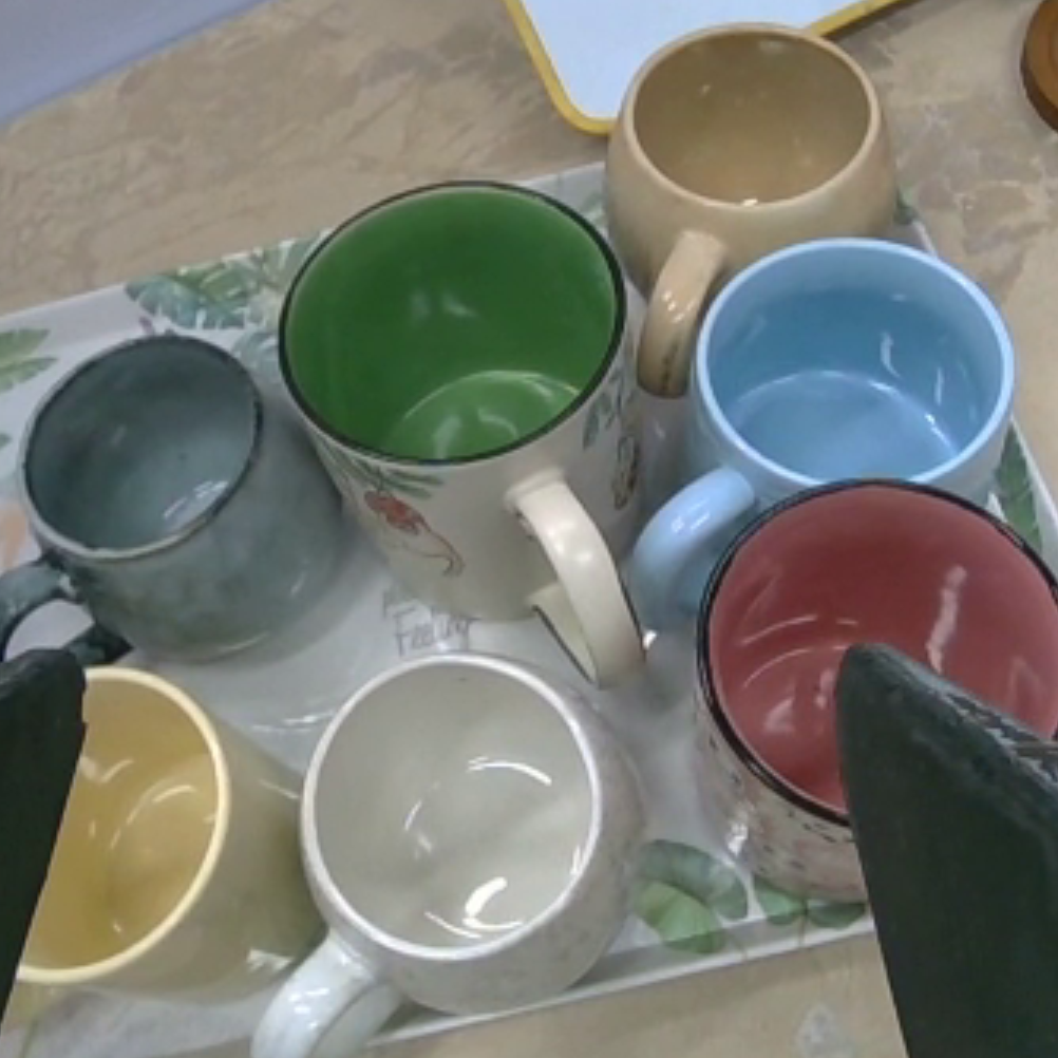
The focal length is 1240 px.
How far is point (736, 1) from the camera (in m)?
0.508
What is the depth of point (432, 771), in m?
0.383
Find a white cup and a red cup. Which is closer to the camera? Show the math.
White cup: pixel (476, 822), depth ≈ 38.9 cm
Red cup: pixel (904, 568), depth ≈ 32.1 cm
Comparison: 32.1 < 38.9
Closer: red cup
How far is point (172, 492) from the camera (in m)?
0.446
